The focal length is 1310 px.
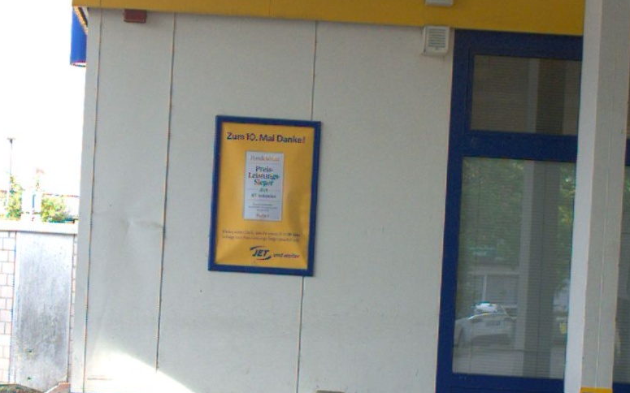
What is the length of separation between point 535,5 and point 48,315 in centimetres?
675

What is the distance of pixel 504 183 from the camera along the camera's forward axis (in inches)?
374

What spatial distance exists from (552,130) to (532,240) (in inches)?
30.3

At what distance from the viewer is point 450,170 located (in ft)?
30.9

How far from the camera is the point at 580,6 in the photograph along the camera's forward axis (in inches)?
371

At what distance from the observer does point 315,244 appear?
927cm

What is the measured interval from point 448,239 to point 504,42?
1388mm

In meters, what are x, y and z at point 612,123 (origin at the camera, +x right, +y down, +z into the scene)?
(1.88, -0.44, 8.56)

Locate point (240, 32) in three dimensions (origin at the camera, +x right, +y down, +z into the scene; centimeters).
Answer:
(-53, -109, 931)

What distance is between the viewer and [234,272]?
9209mm

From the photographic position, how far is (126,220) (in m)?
9.18

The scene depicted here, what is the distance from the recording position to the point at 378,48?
940 centimetres

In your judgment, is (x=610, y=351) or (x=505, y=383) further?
(x=505, y=383)

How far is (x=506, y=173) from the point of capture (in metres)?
9.49

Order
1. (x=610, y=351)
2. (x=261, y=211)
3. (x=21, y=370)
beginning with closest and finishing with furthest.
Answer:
(x=610, y=351), (x=261, y=211), (x=21, y=370)

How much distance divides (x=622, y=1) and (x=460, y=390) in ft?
9.00

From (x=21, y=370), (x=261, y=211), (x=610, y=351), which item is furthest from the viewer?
(x=21, y=370)

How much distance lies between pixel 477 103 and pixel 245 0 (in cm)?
178

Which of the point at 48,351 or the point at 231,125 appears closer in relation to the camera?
the point at 231,125

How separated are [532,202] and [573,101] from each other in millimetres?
744

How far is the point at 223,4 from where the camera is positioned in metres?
9.19

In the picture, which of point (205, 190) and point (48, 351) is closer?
point (205, 190)

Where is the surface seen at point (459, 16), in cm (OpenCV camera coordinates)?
(100, -119, 933)
